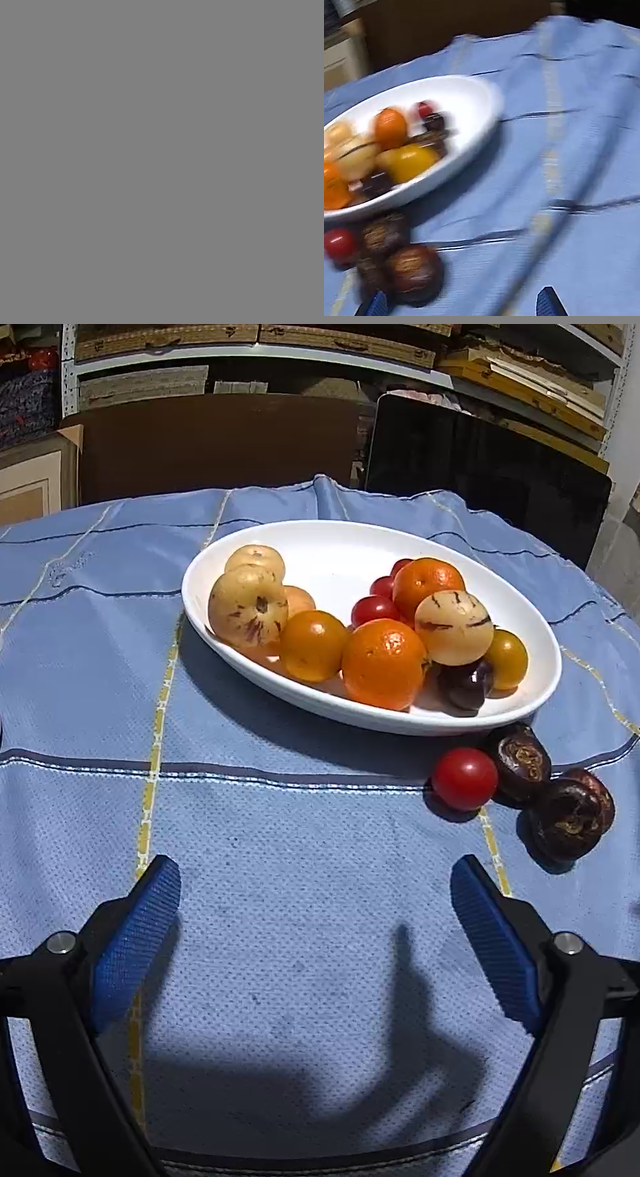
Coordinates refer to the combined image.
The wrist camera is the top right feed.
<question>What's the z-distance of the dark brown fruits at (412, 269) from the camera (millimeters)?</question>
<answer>About 186 millimeters.</answer>
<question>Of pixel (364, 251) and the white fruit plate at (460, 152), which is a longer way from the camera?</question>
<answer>The white fruit plate at (460, 152).</answer>
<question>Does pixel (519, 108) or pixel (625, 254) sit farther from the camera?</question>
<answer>Pixel (519, 108).</answer>
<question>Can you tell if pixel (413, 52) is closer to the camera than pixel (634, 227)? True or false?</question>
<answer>False.</answer>
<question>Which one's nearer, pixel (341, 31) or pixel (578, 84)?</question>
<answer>Pixel (578, 84).</answer>
